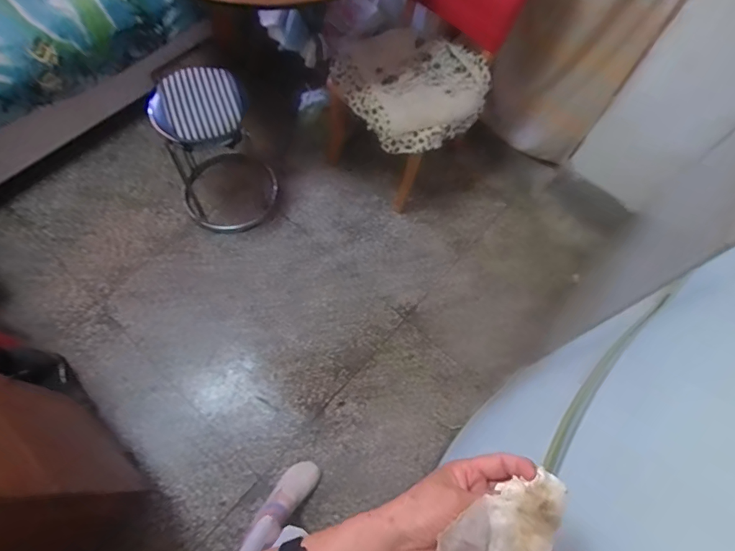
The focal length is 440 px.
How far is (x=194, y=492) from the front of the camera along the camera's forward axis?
53.37 inches

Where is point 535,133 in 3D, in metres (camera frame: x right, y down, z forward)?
(0.704, -0.597, 1.865)

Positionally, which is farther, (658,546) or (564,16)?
(564,16)

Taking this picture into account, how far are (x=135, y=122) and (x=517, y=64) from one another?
1.703 meters

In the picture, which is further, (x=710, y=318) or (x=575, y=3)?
(x=575, y=3)

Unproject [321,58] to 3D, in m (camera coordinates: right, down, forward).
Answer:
(-0.175, -0.825, 1.670)

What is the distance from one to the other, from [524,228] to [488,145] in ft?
1.309

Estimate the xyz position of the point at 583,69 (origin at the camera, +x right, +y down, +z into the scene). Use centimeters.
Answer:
(79.5, -75.7, 164.3)

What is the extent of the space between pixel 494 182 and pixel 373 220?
601 mm

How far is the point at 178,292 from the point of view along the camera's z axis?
170.1cm

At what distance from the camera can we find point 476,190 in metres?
1.996

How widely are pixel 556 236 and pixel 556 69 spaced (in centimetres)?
64.2

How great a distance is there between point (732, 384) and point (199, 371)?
4.829 ft

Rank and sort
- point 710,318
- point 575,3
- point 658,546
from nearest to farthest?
point 658,546 < point 710,318 < point 575,3

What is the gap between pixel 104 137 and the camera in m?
1.997

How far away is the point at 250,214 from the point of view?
1809 mm

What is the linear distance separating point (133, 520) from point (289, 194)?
1.281 meters

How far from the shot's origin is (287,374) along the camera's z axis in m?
1.540

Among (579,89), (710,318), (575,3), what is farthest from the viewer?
(579,89)

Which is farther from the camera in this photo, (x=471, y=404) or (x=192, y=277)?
(x=192, y=277)

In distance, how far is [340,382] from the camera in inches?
60.56

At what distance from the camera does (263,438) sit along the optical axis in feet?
4.755

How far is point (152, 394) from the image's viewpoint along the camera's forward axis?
59.84 inches
